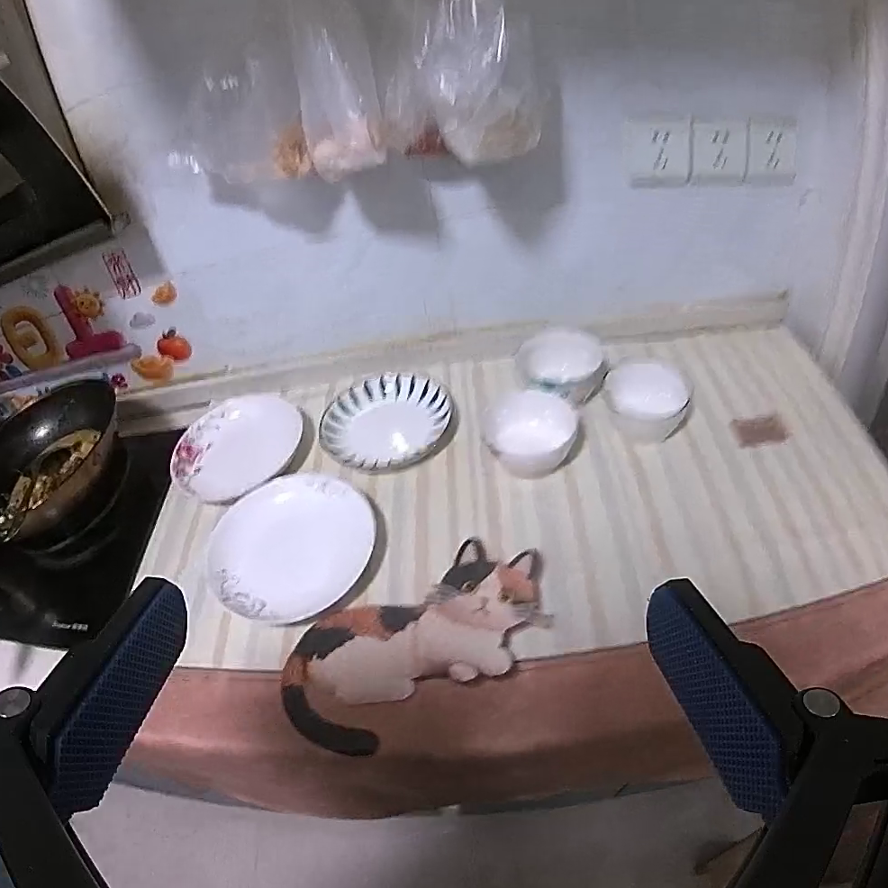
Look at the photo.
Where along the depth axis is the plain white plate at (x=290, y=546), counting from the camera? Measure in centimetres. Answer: Approximately 64.3 centimetres.
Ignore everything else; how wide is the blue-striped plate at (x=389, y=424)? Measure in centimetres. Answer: About 19.3 centimetres across.
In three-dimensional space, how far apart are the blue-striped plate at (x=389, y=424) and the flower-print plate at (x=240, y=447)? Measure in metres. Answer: I'd say 0.224 metres.
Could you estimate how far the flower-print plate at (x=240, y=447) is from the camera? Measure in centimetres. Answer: Depth: 78.4 centimetres.
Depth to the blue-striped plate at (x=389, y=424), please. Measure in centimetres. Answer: I'd say 76.4 centimetres.
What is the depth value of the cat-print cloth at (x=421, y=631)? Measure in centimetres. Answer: The depth is 53.8 centimetres.
